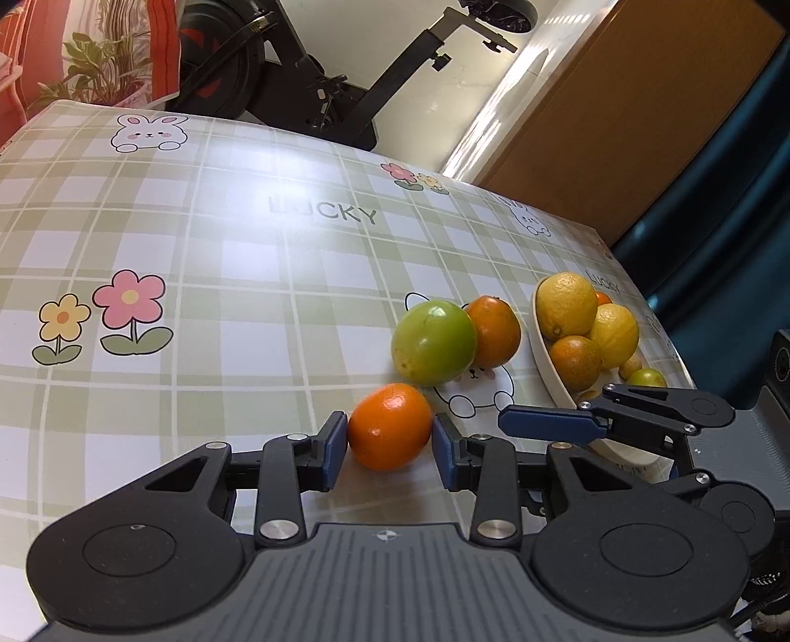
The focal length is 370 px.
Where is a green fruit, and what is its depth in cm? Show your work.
Position in the image: (434, 340)
Opposite edges: (392, 358), (474, 326)
Size in the image = sqrt((474 - 392)^2 + (358 - 326)^2) = 88 px
Real size: about 4.7 cm
Depth = focal length * real size / size in the image = 370 * 4.7 / 88 = 19.8 cm
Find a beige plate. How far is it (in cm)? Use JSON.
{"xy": [623, 456], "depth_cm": 23.2}
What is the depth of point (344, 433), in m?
0.137
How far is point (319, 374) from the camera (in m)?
0.184
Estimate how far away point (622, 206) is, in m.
0.602
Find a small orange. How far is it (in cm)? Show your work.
Position in the image: (390, 422)
Opposite edges: (352, 450), (428, 404)
Size in the image = sqrt((428 - 352)^2 + (450 - 404)^2) = 89 px
Real size: about 3.7 cm
Depth = focal length * real size / size in the image = 370 * 3.7 / 89 = 15.4 cm
